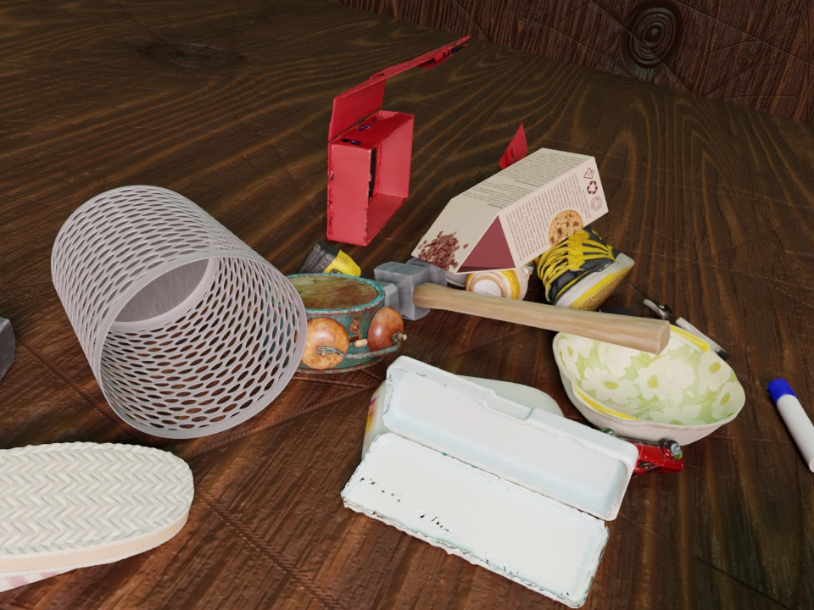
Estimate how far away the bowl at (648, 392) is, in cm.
76.8
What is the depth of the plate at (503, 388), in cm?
68.2
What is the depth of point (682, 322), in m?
0.907
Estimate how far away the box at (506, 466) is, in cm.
57.3
